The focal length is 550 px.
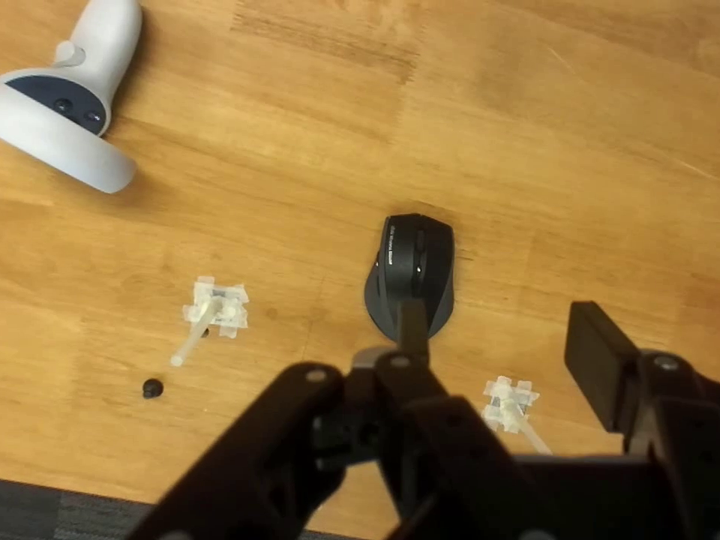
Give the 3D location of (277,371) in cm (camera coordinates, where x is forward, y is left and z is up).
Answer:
(44.8, 6.6, -8.2)

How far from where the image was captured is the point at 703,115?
0.430m

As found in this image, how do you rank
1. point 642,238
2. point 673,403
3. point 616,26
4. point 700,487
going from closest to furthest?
point 700,487, point 673,403, point 616,26, point 642,238

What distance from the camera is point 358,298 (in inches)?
17.39

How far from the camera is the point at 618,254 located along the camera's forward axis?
44.6cm

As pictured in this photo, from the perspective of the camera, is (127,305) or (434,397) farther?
(127,305)

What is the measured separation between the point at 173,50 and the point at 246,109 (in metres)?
0.063

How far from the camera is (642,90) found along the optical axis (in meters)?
0.424

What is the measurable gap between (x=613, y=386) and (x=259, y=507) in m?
0.091

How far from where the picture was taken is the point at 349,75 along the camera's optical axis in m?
0.413

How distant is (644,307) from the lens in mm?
455

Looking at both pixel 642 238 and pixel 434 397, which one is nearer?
pixel 434 397

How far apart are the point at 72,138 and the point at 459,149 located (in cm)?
26.2

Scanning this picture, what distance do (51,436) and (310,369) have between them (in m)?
0.415

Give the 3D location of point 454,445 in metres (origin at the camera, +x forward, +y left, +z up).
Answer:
(0.089, -0.016, -0.029)

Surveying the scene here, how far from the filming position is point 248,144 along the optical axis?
1.372ft

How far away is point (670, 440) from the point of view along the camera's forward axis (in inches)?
3.47

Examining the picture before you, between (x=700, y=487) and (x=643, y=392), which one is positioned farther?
(x=643, y=392)

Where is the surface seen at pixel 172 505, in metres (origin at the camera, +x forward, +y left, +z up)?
(0.085, 0.028, -0.035)

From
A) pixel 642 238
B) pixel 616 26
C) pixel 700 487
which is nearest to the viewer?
pixel 700 487

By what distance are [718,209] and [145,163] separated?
45.9cm

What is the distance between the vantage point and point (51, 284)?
0.429 meters

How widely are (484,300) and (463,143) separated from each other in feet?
0.418
